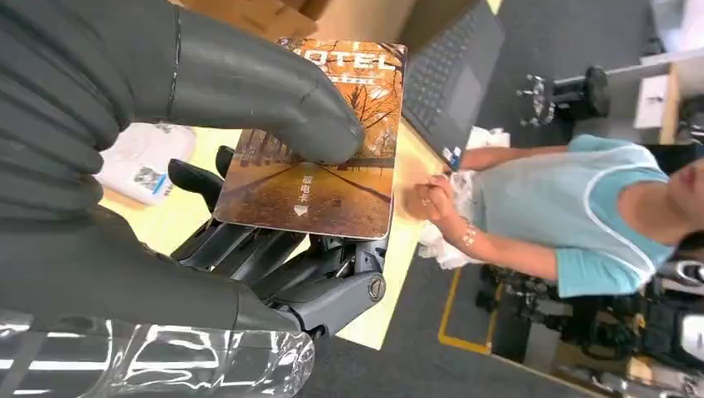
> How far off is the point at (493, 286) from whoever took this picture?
About 90 in
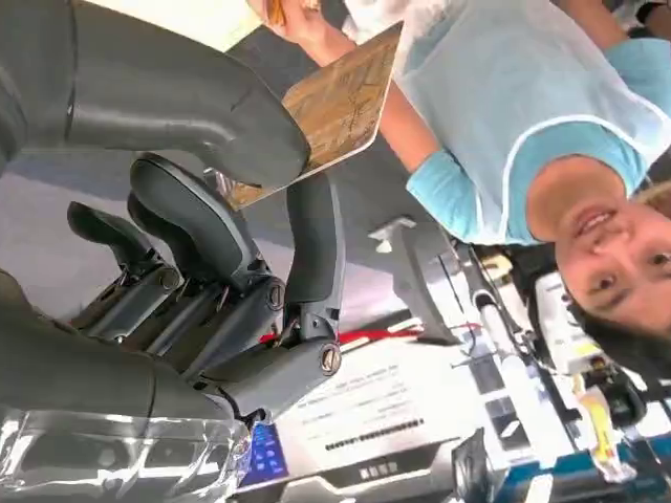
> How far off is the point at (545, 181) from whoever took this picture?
About 27 in
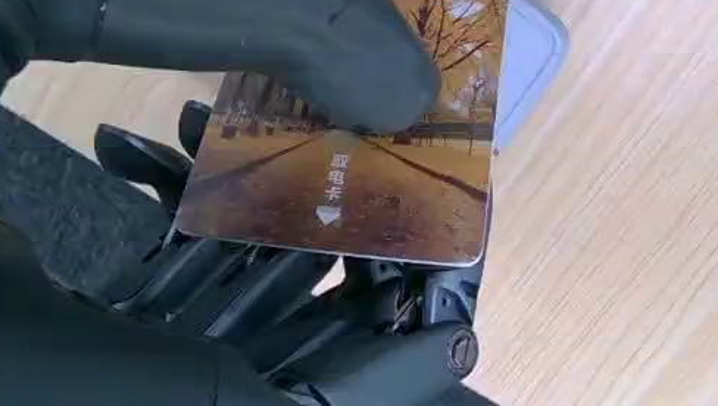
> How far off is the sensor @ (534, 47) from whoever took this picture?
About 9 in
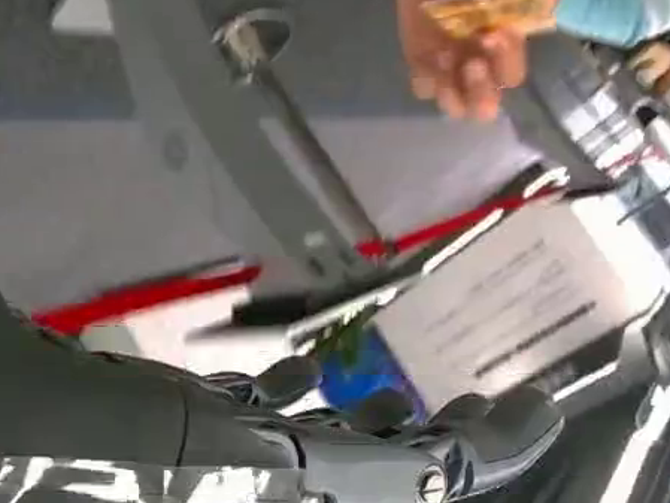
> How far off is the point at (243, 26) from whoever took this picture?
About 80 in
